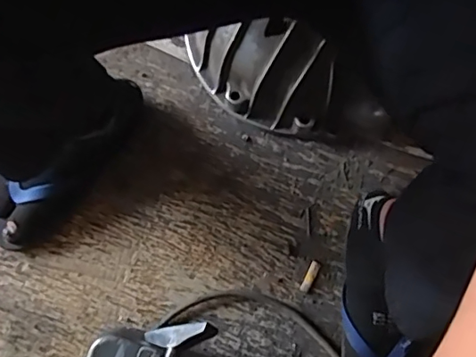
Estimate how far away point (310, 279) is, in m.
0.676
